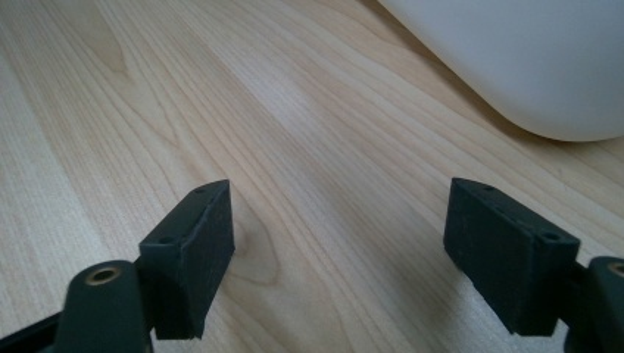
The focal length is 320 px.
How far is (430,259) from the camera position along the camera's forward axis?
10.1cm

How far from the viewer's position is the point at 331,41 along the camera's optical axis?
15.4 cm

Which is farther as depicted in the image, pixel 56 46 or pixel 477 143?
pixel 56 46

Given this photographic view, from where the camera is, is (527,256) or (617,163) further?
(617,163)

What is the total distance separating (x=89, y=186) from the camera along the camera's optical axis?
11.4 cm

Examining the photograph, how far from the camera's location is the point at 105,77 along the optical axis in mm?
142

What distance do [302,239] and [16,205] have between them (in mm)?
101

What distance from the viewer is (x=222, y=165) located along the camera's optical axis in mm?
119

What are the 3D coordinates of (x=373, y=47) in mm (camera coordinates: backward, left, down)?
(-152, -30, -62)

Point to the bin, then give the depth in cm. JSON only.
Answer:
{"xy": [515, 59], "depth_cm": 10.4}

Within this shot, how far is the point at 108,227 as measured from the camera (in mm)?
106

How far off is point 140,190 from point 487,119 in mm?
137

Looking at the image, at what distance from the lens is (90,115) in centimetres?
13.1

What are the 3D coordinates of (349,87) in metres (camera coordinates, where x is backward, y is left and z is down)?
(-0.139, -0.017, -0.039)

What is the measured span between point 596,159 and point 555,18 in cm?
6.2

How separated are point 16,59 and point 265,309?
165 millimetres

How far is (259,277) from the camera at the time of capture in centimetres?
9.8
